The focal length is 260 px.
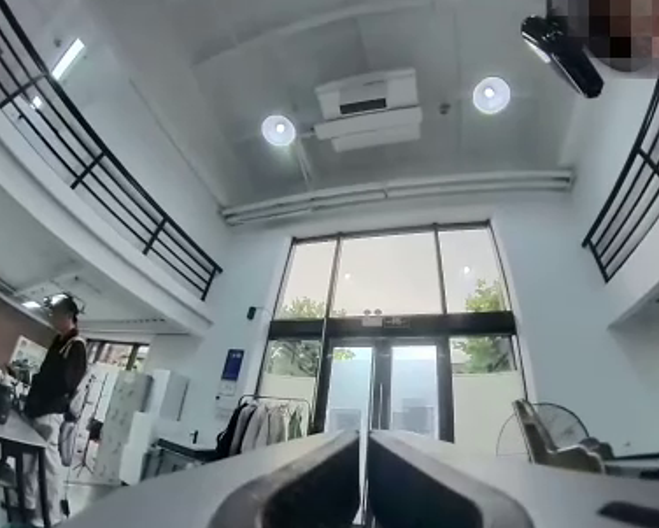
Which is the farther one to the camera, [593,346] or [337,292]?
[337,292]

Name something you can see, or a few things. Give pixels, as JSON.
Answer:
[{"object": "person", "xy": [60, 376]}]

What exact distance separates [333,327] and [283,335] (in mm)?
784

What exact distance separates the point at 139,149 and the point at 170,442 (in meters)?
3.946

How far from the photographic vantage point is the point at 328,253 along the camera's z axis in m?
4.527

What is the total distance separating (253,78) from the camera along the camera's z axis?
405.2 centimetres

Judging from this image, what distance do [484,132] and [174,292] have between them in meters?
5.528

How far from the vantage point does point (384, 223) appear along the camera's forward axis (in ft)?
14.318

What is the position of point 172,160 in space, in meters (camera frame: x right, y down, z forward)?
(-2.542, -1.713, 3.954)

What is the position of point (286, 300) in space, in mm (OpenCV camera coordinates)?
(-691, 580, 4181)

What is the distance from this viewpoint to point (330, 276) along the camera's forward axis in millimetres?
4188

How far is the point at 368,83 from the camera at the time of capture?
334.8 centimetres

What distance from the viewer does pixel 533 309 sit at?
2.662 m

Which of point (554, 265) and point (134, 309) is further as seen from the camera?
point (134, 309)

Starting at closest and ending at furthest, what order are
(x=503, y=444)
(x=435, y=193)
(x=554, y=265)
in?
(x=503, y=444), (x=554, y=265), (x=435, y=193)

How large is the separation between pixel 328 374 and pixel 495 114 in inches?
191.53

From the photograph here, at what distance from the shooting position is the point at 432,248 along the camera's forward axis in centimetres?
398.9

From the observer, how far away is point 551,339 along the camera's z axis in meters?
2.379
